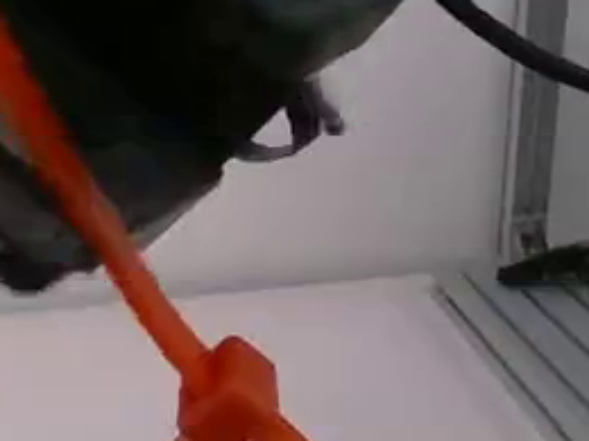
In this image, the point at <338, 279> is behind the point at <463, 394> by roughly 21.2 cm.
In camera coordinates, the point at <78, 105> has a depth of 11.9 cm.
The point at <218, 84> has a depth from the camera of 12.8 cm.
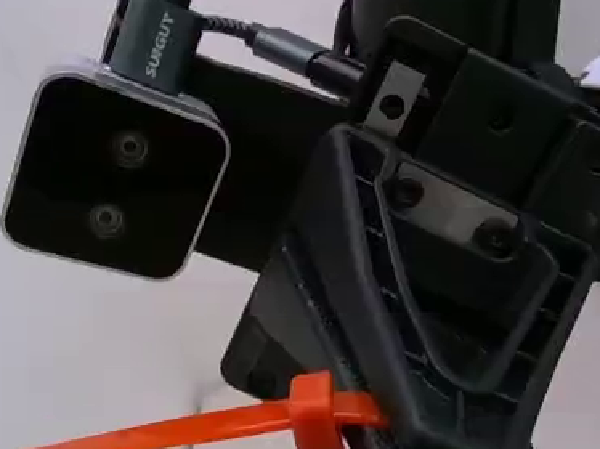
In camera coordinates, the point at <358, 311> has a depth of 11.3 cm.
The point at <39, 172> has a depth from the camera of 14.2 cm.
